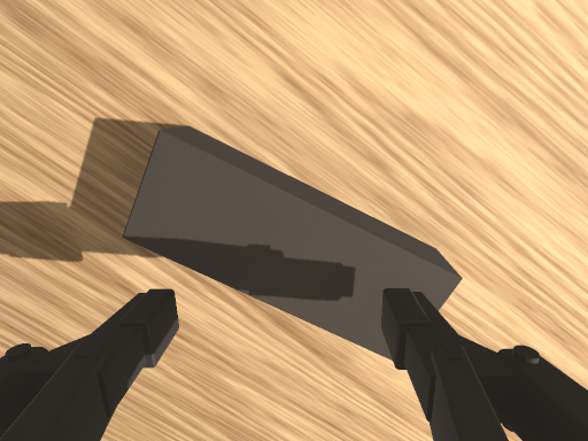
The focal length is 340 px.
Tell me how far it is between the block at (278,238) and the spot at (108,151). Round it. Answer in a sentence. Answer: Taking depth into account, the block at (278,238) and the spot at (108,151) are 0.08 m apart.
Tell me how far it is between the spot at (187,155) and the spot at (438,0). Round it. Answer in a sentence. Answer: Taking depth into account, the spot at (187,155) and the spot at (438,0) are 0.10 m apart.
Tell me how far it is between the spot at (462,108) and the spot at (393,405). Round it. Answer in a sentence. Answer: Taking depth into account, the spot at (462,108) and the spot at (393,405) are 0.14 m apart.
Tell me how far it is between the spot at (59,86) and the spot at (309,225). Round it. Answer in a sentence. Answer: Taking depth into account, the spot at (59,86) and the spot at (309,225) are 0.11 m apart.
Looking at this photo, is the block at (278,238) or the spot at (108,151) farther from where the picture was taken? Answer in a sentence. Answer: Of the block at (278,238) and the spot at (108,151), the more remote from the camera is the spot at (108,151).
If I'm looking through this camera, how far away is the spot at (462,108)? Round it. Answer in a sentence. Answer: The distance between the lens and the spot at (462,108) is 0.12 m.
